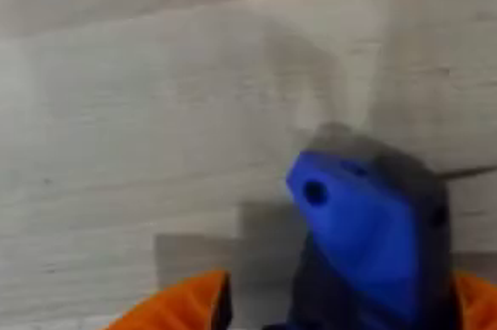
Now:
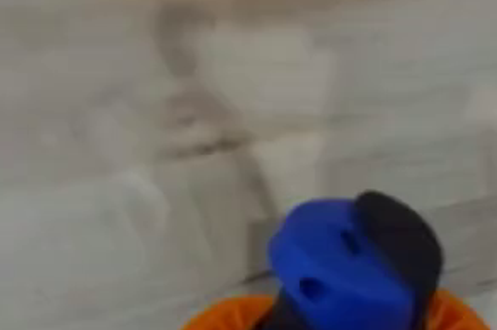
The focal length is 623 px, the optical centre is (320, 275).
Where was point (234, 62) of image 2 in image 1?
out of view
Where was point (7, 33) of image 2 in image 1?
out of view
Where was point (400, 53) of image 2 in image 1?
out of view
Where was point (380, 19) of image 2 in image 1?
out of view
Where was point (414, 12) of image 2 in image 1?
out of view
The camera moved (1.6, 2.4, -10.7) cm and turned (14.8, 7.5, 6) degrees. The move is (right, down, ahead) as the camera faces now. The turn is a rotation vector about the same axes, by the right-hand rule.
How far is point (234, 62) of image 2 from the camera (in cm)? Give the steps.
Same point in image 1: out of view, so can't triangulate
Depth by eye ~ 28.4 cm
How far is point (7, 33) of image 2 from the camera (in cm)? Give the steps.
Same point in image 1: out of view, so can't triangulate
Depth by eye ~ 27.2 cm
